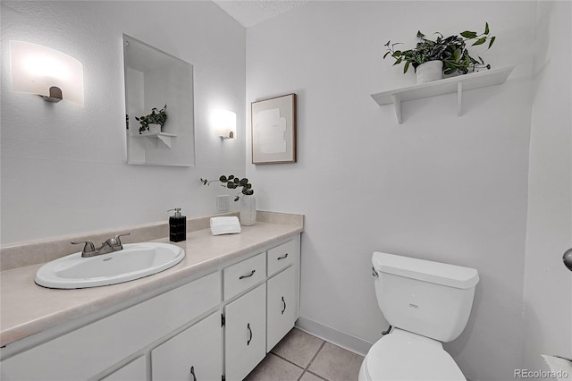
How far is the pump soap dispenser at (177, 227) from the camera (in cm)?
128.6
